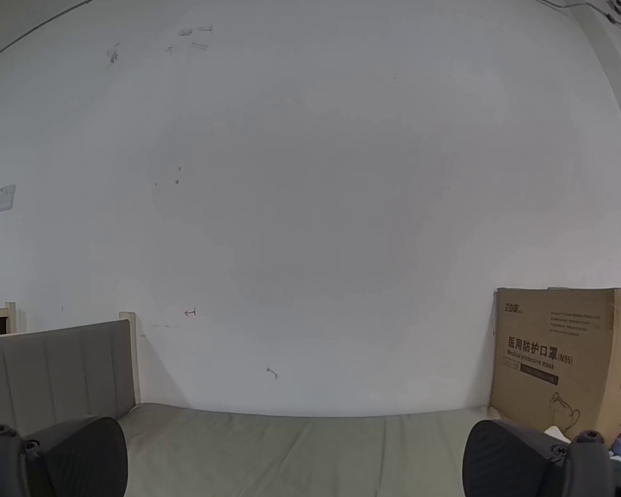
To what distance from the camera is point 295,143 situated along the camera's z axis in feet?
3.952

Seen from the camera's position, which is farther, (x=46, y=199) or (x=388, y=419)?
(x=46, y=199)

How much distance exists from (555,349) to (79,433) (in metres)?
1.092

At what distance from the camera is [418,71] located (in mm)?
1252

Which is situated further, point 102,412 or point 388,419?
point 388,419

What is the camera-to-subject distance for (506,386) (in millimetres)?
951

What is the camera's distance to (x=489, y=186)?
1170 mm

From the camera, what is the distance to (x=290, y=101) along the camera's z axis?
4.046 ft

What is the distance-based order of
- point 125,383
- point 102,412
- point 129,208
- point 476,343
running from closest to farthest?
point 102,412, point 125,383, point 476,343, point 129,208

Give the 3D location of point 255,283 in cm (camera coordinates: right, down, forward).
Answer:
(-21.1, 13.4, 113.3)

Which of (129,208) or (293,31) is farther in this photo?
(293,31)

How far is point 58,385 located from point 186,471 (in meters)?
0.446

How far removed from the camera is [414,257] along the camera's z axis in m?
1.136

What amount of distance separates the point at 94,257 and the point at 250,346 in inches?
33.02

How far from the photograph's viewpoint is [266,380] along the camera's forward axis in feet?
3.547

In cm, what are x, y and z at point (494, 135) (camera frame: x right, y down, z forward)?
(85.9, -54.6, 120.3)

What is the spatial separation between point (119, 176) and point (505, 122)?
1.849 metres

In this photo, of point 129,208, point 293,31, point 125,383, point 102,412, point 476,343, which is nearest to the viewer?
point 102,412

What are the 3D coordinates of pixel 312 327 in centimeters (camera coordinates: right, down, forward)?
(0.9, 29.4, 110.8)

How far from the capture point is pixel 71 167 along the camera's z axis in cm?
122.4

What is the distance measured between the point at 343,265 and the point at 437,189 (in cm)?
50.6

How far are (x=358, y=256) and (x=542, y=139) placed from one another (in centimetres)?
117.4

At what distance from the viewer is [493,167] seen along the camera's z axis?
1.182 meters
